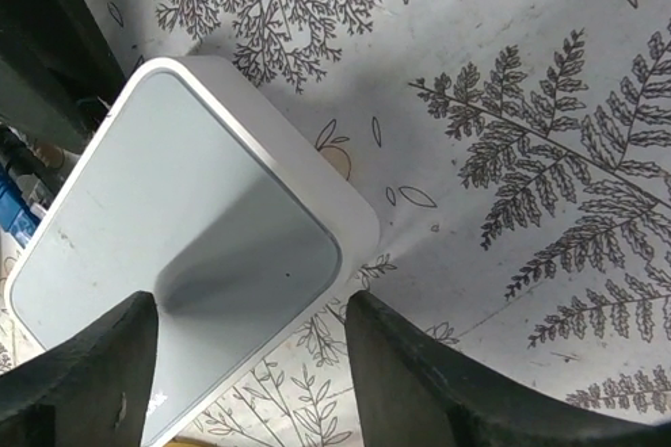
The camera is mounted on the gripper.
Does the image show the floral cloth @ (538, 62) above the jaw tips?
yes
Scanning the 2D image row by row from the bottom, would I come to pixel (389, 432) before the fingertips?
yes
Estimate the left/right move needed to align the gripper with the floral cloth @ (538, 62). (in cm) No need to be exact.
right: 6 centimetres
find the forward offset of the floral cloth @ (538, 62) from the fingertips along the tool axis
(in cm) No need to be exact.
2 centimetres
